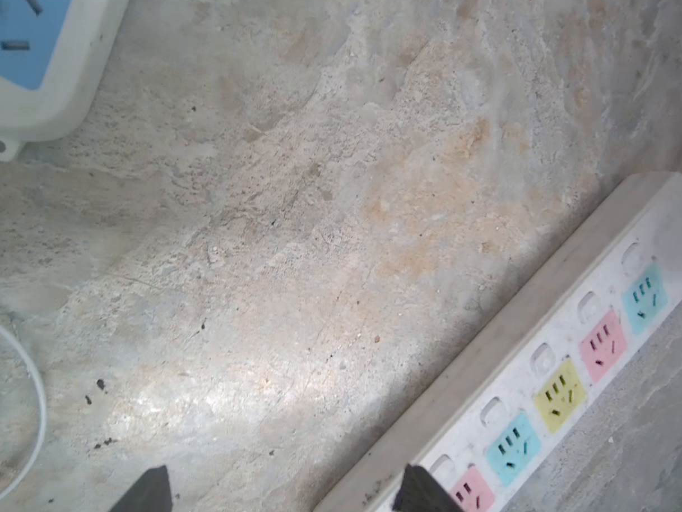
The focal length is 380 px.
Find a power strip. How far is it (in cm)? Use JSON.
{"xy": [497, 411], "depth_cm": 21.1}
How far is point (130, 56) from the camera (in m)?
0.149
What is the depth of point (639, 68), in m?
0.243
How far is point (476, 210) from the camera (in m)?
0.219
